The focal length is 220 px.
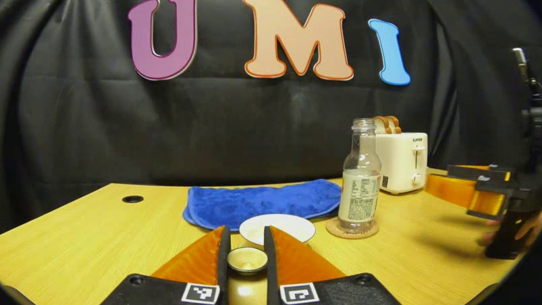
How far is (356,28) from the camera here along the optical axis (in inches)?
23.92

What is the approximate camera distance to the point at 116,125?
50.9cm

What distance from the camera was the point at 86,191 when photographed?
0.480 m

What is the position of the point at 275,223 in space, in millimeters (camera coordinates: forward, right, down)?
(266, 7, 104)

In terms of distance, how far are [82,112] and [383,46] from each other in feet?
3.480

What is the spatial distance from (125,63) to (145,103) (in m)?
0.164

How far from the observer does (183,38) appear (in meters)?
0.470

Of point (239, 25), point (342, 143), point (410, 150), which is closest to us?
point (410, 150)

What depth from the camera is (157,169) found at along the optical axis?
0.566 metres

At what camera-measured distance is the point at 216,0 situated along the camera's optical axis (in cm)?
49.9

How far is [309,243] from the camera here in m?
0.294

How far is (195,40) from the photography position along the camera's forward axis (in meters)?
0.452

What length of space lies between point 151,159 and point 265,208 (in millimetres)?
390

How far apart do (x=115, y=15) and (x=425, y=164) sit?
1.059 m

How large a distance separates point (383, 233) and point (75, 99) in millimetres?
857

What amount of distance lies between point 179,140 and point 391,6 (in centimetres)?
106.8

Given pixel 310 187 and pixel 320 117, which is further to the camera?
pixel 320 117

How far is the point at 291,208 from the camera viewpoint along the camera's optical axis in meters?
0.379

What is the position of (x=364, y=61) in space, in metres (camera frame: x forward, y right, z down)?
(0.629, 0.329, -0.343)

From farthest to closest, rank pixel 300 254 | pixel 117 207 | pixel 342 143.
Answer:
1. pixel 342 143
2. pixel 117 207
3. pixel 300 254

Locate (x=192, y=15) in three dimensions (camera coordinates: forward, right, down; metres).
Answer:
(0.439, -0.203, -0.417)

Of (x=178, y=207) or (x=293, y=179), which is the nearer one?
(x=178, y=207)
